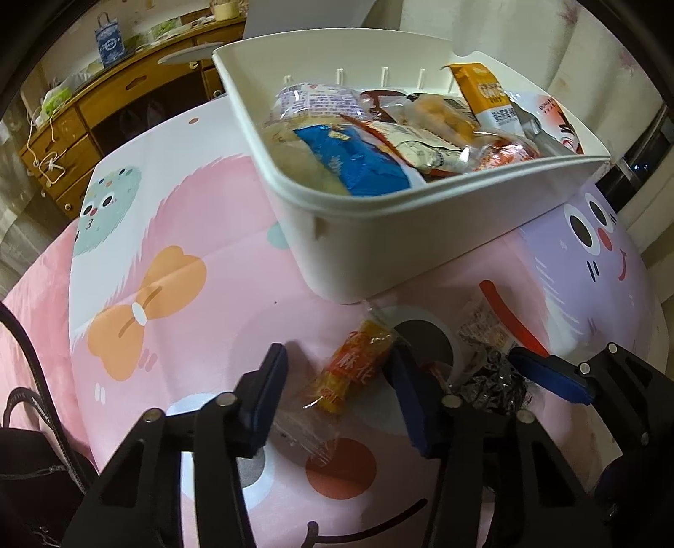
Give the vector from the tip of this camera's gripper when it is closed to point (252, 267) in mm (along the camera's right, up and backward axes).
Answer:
(-48, 45, -16)

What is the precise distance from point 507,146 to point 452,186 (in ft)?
0.280

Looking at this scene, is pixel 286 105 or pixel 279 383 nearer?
pixel 279 383

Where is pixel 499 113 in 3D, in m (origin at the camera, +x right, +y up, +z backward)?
(0.115, 0.121, -0.125)

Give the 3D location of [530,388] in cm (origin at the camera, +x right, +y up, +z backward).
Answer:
(11.9, -6.3, -11.7)

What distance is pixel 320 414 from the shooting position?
0.115 metres

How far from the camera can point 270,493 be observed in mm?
95

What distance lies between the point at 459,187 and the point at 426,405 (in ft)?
0.220

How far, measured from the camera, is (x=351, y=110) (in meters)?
0.158

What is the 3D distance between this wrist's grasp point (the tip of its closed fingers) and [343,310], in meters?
0.023

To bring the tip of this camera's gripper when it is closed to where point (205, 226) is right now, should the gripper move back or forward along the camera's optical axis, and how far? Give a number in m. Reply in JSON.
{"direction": "forward", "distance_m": 0.028}

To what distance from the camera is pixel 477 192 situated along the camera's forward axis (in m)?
0.067

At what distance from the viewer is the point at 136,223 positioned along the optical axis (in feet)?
0.527

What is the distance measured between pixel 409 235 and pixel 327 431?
3.77 inches

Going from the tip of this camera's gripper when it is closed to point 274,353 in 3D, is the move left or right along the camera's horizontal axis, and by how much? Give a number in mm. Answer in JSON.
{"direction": "left", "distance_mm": 26}

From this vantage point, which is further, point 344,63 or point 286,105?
point 344,63

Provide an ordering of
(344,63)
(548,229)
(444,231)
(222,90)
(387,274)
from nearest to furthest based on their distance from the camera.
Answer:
1. (444,231)
2. (387,274)
3. (548,229)
4. (344,63)
5. (222,90)

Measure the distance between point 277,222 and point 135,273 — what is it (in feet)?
0.360

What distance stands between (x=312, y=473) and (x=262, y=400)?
5.8 centimetres

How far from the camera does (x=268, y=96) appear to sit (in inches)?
8.26

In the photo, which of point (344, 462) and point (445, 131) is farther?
point (445, 131)

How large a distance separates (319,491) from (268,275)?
12.0 centimetres

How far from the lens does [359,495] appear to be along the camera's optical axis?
97mm

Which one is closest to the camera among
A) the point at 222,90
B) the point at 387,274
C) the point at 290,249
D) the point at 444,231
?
the point at 444,231

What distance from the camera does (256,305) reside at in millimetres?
137

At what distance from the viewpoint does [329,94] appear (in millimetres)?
157

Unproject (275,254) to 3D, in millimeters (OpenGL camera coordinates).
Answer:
(-35, 18, -150)
